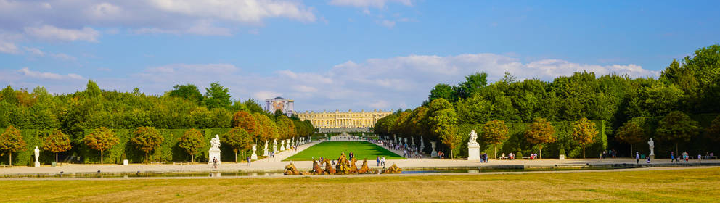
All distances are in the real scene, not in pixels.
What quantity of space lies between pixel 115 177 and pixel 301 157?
27.1 m

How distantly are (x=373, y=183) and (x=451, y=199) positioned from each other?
7.05 metres

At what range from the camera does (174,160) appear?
1974 inches

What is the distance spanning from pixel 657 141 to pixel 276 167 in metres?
31.1

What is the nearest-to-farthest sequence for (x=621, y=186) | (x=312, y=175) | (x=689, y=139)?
(x=621, y=186)
(x=312, y=175)
(x=689, y=139)

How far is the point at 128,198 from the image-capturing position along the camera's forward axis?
20.5m

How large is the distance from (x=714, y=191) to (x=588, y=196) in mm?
4889

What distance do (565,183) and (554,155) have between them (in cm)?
2891

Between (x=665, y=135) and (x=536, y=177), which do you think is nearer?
(x=536, y=177)

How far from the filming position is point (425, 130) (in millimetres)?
65600

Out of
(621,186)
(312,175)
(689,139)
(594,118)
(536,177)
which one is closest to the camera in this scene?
(621,186)

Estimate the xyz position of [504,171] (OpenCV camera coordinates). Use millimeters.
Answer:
(8376, 4051, 34722)

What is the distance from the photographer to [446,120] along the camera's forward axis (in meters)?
56.5

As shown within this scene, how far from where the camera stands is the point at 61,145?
1880 inches

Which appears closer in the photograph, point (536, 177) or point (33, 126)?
point (536, 177)

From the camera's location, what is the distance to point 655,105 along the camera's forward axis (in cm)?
5455

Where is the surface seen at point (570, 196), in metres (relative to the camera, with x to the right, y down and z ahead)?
(6.79, 3.07, 19.39)

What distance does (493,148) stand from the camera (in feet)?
173

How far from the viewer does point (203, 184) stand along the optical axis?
86.3 feet

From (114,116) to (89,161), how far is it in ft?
16.6

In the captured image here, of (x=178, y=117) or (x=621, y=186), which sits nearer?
(x=621, y=186)

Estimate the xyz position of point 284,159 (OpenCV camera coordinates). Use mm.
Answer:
(-6995, 5382, 54815)

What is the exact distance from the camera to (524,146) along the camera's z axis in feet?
172
